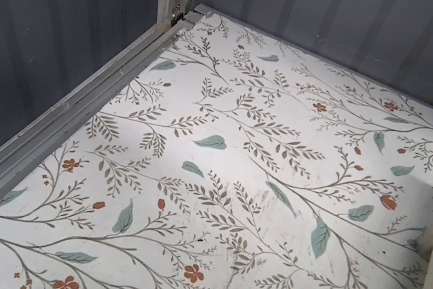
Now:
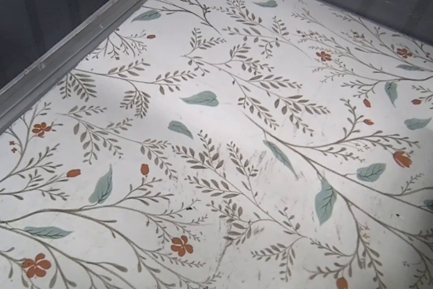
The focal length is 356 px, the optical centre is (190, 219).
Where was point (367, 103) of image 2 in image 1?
[358, 150]
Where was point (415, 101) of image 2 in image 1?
[400, 150]
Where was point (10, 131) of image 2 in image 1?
[43, 166]
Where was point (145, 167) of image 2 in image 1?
[161, 202]
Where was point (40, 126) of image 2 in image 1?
[69, 162]
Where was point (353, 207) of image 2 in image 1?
[345, 244]
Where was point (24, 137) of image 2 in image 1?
[55, 171]
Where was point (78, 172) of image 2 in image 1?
[103, 204]
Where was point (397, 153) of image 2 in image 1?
[384, 197]
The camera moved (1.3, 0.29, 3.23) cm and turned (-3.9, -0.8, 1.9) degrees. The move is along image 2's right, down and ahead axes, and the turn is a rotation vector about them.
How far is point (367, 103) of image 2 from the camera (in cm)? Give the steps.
Match in image 1: (358, 150)
Lens distortion: small, but non-square pixels can throw off triangulation
Estimated depth ≈ 32.5 cm
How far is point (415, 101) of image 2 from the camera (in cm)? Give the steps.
Match in image 1: (400, 150)
Lens distortion: small, but non-square pixels can throw off triangulation
Estimated depth ≈ 33.3 cm
